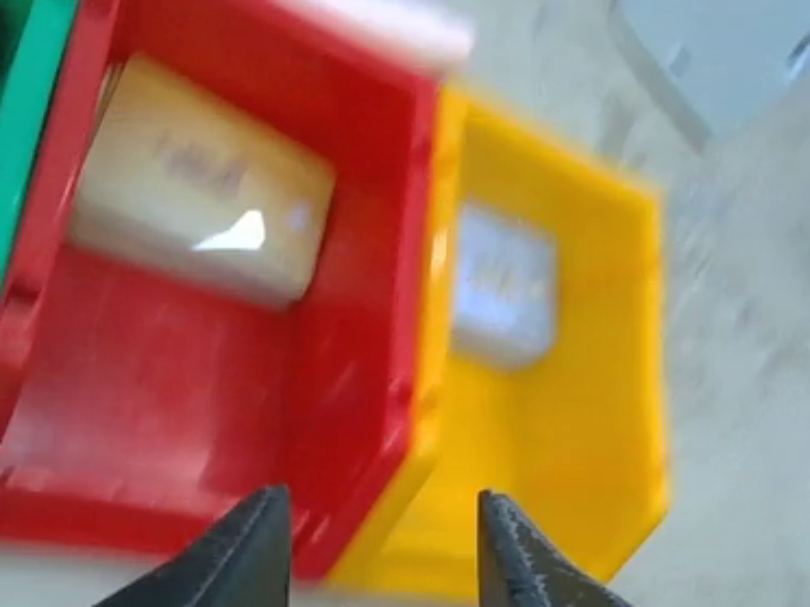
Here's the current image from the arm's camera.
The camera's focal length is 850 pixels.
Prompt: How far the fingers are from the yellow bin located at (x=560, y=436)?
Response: 0.229m

